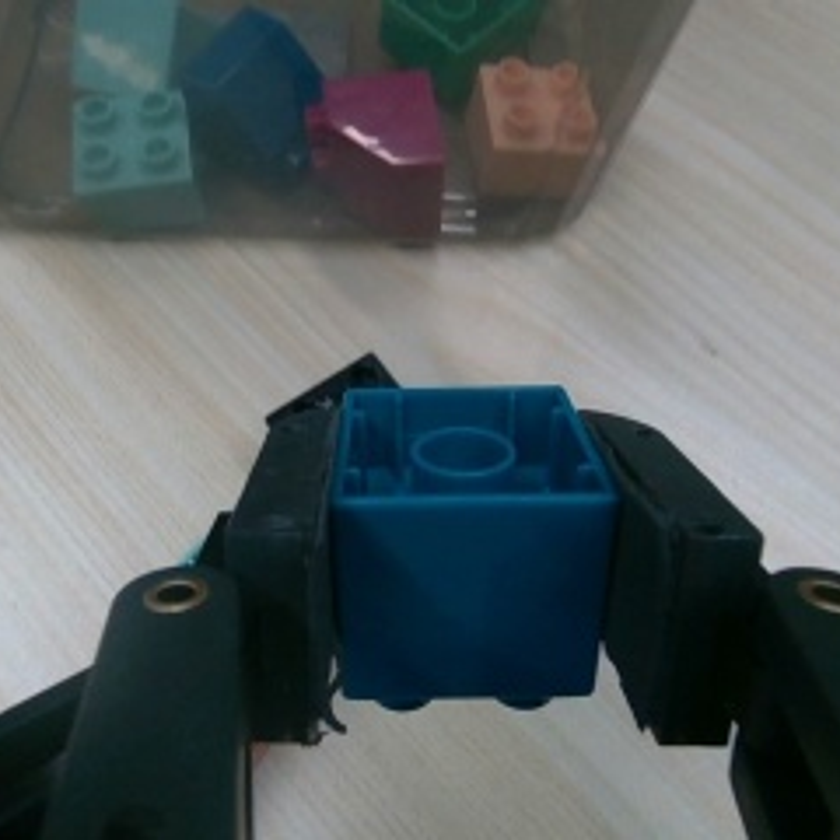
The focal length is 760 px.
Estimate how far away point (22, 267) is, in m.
0.221
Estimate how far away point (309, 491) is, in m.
0.080
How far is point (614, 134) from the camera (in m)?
0.184
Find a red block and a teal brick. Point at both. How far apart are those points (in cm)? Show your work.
Red block: at (376, 141), depth ≈ 18.3 cm
Teal brick: at (131, 145), depth ≈ 18.3 cm
Difference across the image ≈ 5.9 cm
Depth difference = 18.3 − 18.3 = 0.0 cm
Distance = √(difference across the image² + depth difference²) = √(5.9² + 0.0²) = 5.9 cm
